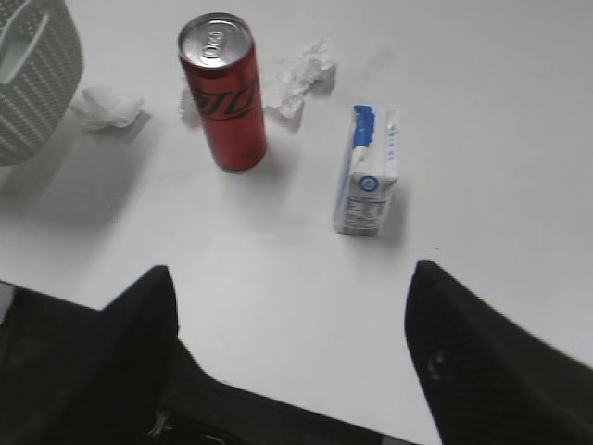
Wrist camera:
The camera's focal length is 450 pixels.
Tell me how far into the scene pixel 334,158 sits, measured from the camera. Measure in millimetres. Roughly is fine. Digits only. 430
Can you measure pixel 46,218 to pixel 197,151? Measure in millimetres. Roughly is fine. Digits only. 145
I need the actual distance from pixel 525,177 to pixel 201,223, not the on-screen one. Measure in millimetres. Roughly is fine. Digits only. 296
